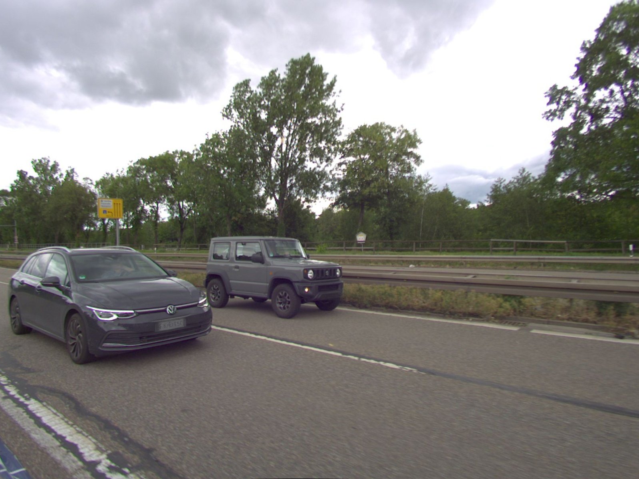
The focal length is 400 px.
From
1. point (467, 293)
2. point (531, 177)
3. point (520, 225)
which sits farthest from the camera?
point (520, 225)

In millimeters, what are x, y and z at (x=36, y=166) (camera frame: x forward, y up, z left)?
(69464, 12858, 51044)

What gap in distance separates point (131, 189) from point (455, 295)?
56.5 meters

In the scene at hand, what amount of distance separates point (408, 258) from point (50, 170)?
71329 millimetres

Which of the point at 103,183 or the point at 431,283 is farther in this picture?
the point at 103,183

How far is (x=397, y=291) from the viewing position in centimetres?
916

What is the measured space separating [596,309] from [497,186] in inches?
1112

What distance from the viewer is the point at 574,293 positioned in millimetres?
7485

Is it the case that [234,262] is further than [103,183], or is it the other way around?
[103,183]

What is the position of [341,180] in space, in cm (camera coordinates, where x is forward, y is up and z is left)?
(3834, 550, -211)

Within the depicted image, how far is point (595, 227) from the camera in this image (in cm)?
3008

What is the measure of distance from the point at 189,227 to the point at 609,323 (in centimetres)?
5599

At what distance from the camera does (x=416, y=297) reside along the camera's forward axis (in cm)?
932

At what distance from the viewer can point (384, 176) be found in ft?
109

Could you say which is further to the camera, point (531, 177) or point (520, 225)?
point (520, 225)

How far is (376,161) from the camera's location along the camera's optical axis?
107ft

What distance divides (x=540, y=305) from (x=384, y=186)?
25539mm

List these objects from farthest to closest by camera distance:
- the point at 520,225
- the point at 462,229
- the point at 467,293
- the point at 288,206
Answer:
1. the point at 288,206
2. the point at 462,229
3. the point at 520,225
4. the point at 467,293

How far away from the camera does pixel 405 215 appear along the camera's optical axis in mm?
33706

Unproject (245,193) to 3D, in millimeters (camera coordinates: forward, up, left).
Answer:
(36334, 4124, 6821)

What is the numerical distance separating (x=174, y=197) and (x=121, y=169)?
2153cm

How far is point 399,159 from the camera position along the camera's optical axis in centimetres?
3234

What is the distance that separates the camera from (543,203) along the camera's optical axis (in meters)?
30.8
